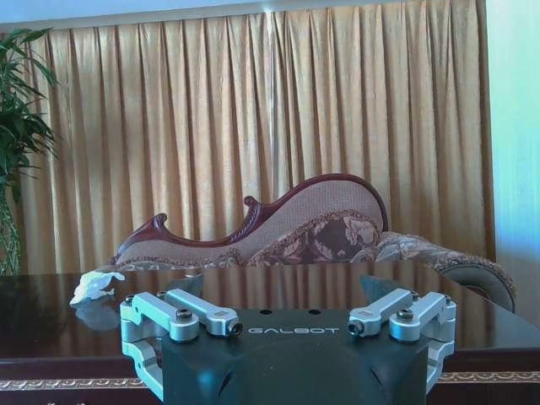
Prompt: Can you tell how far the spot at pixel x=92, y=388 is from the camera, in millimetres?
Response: 407 mm or so.

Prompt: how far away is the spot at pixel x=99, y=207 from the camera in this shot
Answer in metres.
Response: Approximately 2.614 m.

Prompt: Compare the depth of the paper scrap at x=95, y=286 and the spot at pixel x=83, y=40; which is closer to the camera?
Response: The paper scrap at x=95, y=286 is the nearer one.

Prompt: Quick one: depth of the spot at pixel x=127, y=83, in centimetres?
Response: 256.3 cm or so.

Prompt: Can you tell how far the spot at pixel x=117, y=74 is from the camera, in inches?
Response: About 100.9 in.

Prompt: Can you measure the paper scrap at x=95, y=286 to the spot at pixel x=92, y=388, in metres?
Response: Best guess: 0.239 m.

